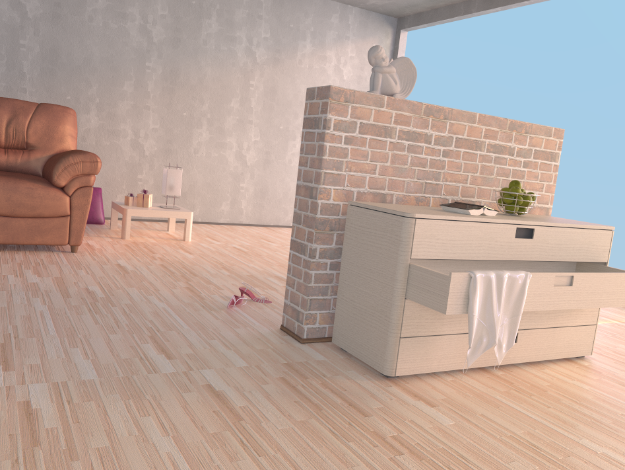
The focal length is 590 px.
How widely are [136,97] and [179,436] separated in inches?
178

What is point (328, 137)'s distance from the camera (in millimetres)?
2346

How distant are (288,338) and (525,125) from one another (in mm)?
1552

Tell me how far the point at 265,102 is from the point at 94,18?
1.79 metres

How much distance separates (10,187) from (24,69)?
6.41 ft

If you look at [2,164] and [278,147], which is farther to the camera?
[278,147]

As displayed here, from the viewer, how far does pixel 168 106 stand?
5621 mm

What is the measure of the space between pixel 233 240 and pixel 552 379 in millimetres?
3259

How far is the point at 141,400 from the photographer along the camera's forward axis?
173 centimetres

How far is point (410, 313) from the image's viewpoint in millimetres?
2104

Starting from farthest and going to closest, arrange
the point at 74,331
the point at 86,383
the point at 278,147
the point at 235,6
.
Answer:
the point at 278,147
the point at 235,6
the point at 74,331
the point at 86,383

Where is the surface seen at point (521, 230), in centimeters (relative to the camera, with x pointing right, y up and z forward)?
(84, 2, 235)

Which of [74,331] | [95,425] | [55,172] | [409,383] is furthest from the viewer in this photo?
[55,172]

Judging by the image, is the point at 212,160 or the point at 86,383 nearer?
the point at 86,383

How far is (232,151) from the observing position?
6.00 metres

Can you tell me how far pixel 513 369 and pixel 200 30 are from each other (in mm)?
4529

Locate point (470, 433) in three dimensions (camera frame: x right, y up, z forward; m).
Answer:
(0.47, -0.59, 1.76)

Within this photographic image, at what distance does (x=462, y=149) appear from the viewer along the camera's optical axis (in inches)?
106

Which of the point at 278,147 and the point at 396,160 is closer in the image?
the point at 396,160

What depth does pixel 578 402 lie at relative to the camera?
6.91 ft

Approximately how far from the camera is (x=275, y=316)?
2812 mm

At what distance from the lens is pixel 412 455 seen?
1582 millimetres

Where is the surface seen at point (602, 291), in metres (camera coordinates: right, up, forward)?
(1.14, -0.22, 2.28)
